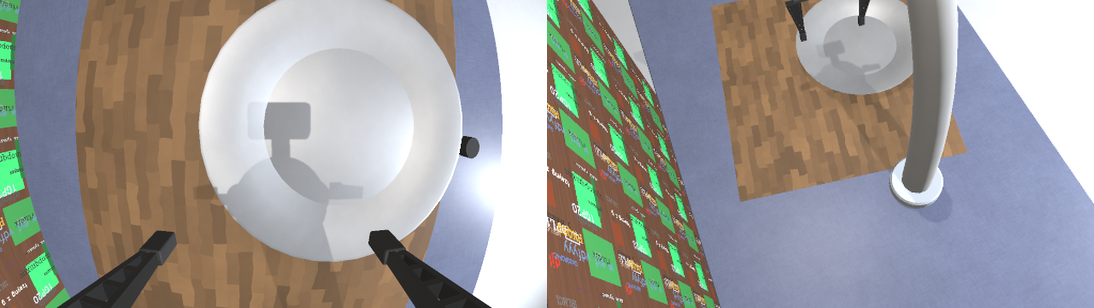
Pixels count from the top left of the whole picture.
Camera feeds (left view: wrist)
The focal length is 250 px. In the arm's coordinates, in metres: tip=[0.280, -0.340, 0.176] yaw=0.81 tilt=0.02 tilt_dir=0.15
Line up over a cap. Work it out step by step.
Cap: pixel (469, 147)
Spot straight below the gripper: (270, 178)
Gap right in the picture: about 0.212 m
Gap up in the picture: about 0.031 m
Picture right, in the arm's axes = (cos(yaw), sin(yaw)) = (cos(0.81), sin(0.81)) = (0.689, 0.724)
Picture up, in the arm's axes = (-sin(yaw), cos(yaw)) = (-0.724, 0.689)
Move = gap right * picture right + gap up * picture up = 0.212 * (0.689, 0.724) + 0.031 * (-0.724, 0.689) = (0.124, 0.175) m
New position = tip + move = (0.280, -0.340) + (0.124, 0.175) = (0.404, -0.165) m
Distance to move = sqrt(0.124^2 + 0.175^2) = 0.214 m
Lined up before the move (within 0.02 m)? 0.214 >= 0.02, so no
